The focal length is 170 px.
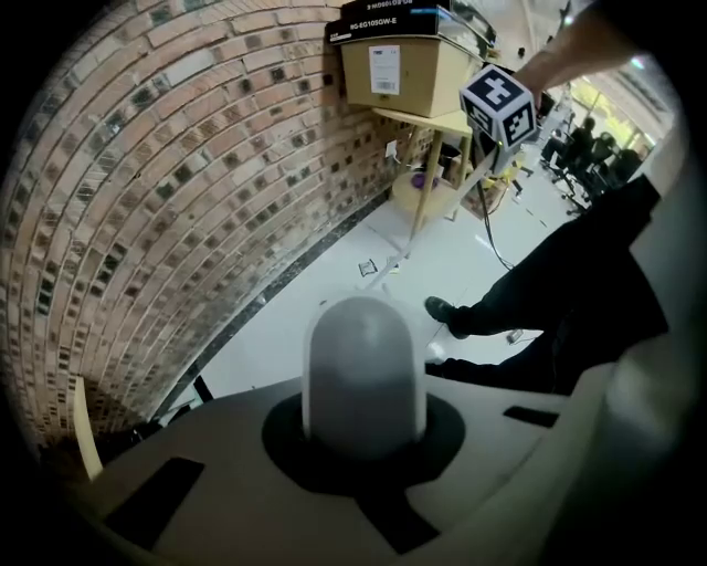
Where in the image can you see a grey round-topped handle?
(365, 370)

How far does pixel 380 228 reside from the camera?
41.88 inches

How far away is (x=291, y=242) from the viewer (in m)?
0.792

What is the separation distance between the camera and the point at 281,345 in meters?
0.814

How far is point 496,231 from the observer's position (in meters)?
0.987

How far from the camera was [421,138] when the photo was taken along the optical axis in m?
0.935

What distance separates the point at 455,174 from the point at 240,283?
148.9 cm

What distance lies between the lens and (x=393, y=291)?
888 mm

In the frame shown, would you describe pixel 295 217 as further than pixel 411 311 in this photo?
No

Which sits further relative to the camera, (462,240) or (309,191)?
(462,240)

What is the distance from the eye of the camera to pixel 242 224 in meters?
0.538

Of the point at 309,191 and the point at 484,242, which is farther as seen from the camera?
the point at 484,242

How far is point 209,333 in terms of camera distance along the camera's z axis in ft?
2.286

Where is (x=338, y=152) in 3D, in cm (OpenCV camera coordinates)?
(-7.3, -55.7, 62.2)

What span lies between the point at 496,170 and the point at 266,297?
1062 millimetres

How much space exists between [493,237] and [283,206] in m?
1.328

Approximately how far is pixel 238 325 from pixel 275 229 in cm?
60.4

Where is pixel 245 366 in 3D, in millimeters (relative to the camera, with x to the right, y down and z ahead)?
(-617, 492, 776)
